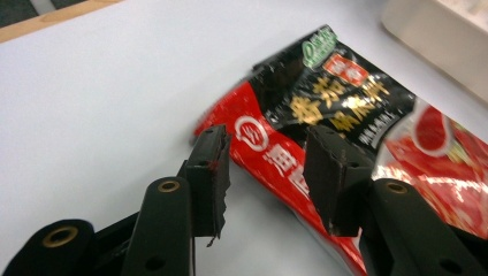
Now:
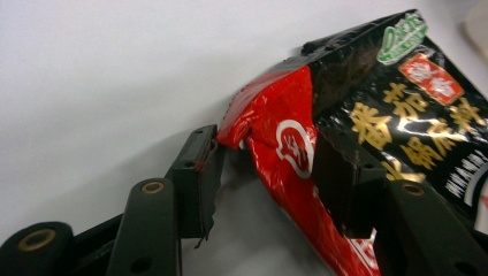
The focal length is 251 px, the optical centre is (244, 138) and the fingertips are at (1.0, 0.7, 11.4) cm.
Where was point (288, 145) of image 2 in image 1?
[245, 132]
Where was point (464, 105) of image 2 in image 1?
[372, 83]
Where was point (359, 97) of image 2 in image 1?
[294, 92]
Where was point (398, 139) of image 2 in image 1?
[327, 116]
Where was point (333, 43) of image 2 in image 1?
[269, 61]
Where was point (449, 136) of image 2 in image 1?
[364, 106]
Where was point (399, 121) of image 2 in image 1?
[326, 103]
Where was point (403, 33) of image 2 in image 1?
[319, 44]
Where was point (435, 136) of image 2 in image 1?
[354, 108]
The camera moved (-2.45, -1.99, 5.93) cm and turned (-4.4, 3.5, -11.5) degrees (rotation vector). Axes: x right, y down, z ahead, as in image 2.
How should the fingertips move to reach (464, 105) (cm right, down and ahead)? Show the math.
Same point in image 1: (372, 83)
Lens distortion: small
Without the rotation = (372, 83) rotated by (4.4, -3.5, 11.5) degrees = (365, 90)
Parallax in x = 365 - 464 = -99 px
Pixels from centre = 365 - 244 = 121 px
Depth = (focal length * move right - pixels from centre * move ahead) / parallax = (251 * (-2.45) - 121 * 5.93) / (-99) = (-614.95 - 717.53) / (-99) = -1332.48 / (-99) = 13.5 cm
Right of the camera ~ 12.0 cm
Down from the camera ~ -1.8 cm
Offset = (right, down, depth) - fingertips = (12.0, -1.8, 13.5) - (1.0, 0.7, 11.4) = (11.0, -2.5, 2.1) cm
Between the fingers? no
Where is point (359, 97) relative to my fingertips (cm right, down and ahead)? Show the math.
Same point in image 1: (294, 92)
Lens distortion: small
Without the rotation = (294, 92) rotated by (4.4, -3.5, 11.5) degrees = (289, 82)
Parallax in x = 289 - 359 = -70 px
Pixels from centre = 289 - 244 = 45 px
Depth = (focal length * move right - pixels from centre * move ahead) / parallax = (251 * (-2.45) - 45 * 5.93) / (-70) = (-614.95 - 266.85) / (-70) = -881.8 / (-70) = 12.6 cm
Right of the camera = (x - centre x) * depth / focal length = (359 - 244) * 12.6 / 251 = 5.8 cm
Down from the camera = (y - centre y) * depth / focal length = (97 - 138) * 12.6 / 251 = -2.1 cm
Offset = (right, down, depth) - fingertips = (5.8, -2.1, 12.6) - (1.0, 0.7, 11.4) = (4.8, -2.8, 1.2) cm
Between the fingers? no
